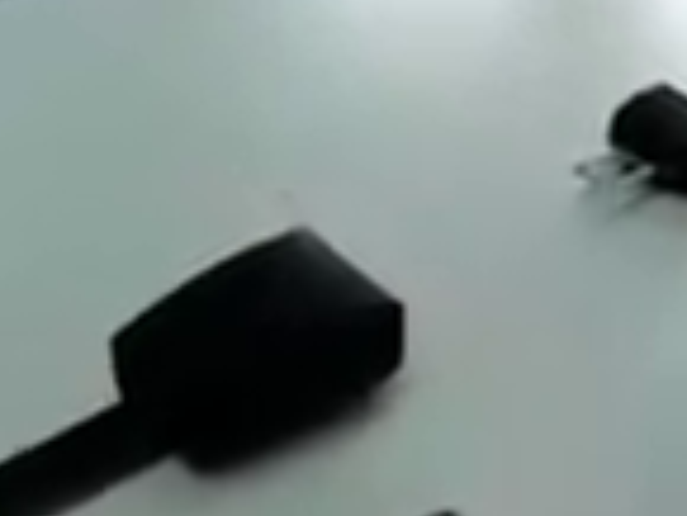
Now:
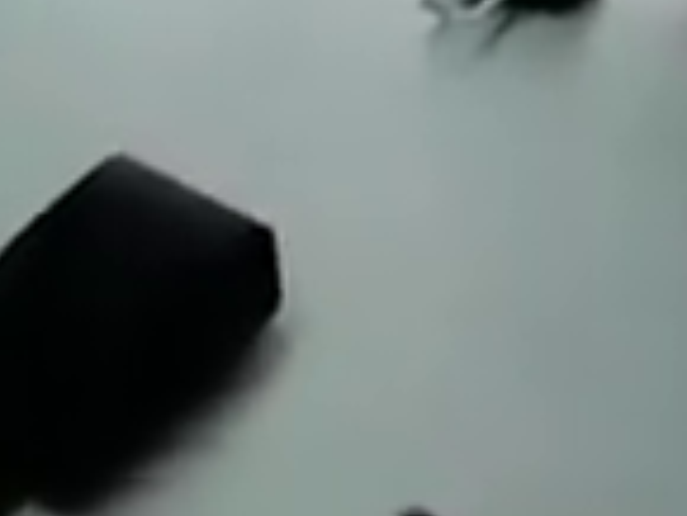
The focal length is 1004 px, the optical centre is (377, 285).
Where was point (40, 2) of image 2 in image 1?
[267, 101]
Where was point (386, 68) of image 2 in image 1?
[536, 215]
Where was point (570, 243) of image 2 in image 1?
[644, 374]
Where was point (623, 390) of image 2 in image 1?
[652, 489]
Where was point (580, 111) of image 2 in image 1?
out of view
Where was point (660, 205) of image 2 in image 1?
out of view
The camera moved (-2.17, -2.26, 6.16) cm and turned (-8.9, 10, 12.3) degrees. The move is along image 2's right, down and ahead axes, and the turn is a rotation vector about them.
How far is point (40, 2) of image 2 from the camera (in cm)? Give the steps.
Same point in image 1: (267, 101)
Lens distortion: too large to triangulate
Depth ≈ 33.1 cm
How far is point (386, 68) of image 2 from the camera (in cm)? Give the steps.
Same point in image 1: (536, 215)
Lens distortion: small
With the camera's turn undone = (536, 215) rotated by (8.9, -10, -12.3) degrees = (326, 44)
Disparity in x = 326 - 386 = -60 px
Pixels from centre = 326 - 377 = -51 px
Depth = (focal length × move right - pixels from centre × move ahead) / disparity = (1004 × (-2.17) - (-51) × 6.16) / (-60) = (-2178.68 - (-314.16)) / (-60) = -1864.52 / (-60) = 31.1 cm
